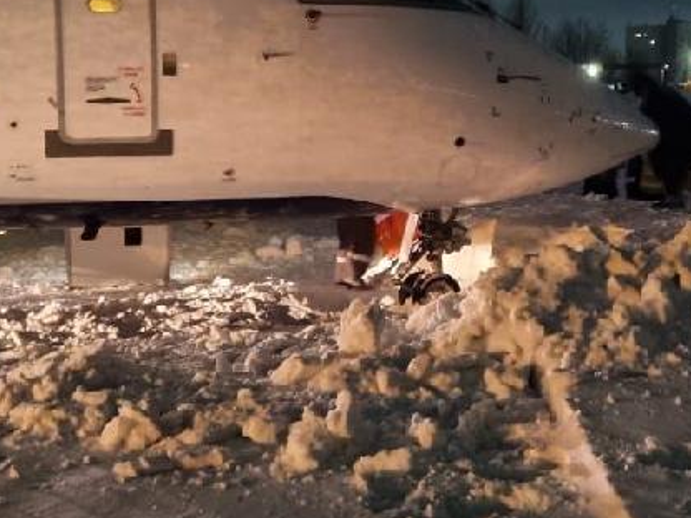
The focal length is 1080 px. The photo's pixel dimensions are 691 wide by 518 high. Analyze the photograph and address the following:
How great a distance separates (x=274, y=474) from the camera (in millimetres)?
5288

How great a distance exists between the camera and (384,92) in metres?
8.51

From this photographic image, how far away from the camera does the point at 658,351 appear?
653 cm

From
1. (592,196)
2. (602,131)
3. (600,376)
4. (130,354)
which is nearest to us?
(600,376)

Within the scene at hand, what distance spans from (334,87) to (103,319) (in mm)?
2764

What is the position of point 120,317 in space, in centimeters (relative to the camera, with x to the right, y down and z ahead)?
(-187, 48, 914)

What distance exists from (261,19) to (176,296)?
9.53 feet

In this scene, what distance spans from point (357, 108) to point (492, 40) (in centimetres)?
131

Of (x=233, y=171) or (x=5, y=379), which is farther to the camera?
(x=233, y=171)

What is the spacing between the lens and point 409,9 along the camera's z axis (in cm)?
863

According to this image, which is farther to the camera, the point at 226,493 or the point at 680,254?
the point at 680,254

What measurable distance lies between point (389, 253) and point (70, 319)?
123 inches

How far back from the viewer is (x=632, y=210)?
42.0 ft

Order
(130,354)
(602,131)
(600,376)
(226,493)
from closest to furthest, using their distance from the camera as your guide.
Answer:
(226,493), (600,376), (130,354), (602,131)

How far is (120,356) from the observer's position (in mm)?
7500

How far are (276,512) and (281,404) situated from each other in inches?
55.5

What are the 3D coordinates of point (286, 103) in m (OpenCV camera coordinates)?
(-0.46, -1.22, 8.44)

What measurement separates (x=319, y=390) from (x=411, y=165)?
2874 mm

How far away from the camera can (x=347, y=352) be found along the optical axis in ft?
23.9

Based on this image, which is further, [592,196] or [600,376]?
[592,196]

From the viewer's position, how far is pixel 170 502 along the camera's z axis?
16.6 feet

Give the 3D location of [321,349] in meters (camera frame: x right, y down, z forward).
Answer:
(-0.16, 0.62, 7.52)

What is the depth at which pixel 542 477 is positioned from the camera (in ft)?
16.5
